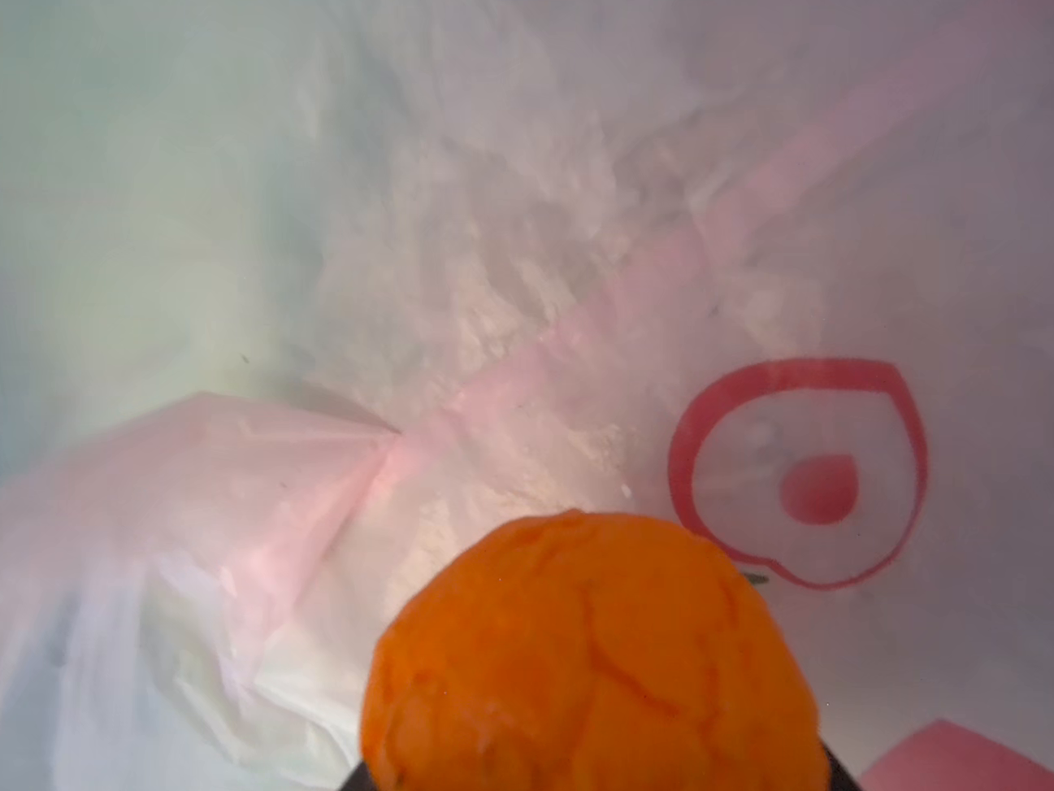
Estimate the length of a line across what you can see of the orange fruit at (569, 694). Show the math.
Actual span ≈ 5.9 cm
Endpoints: (366, 694), (811, 694)
Apparent span = 811 - 366 = 445 px
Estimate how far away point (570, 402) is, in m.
0.126
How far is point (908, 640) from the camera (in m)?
0.110
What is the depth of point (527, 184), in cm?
12.2
